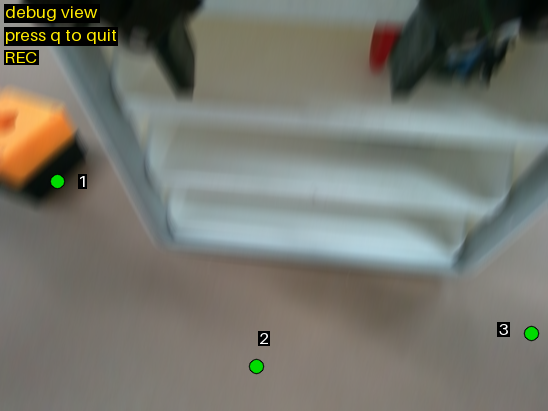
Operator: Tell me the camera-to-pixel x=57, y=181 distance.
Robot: 0.344 meters
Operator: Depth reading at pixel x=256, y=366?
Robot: 0.251 meters
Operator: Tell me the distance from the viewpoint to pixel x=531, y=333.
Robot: 0.276 meters
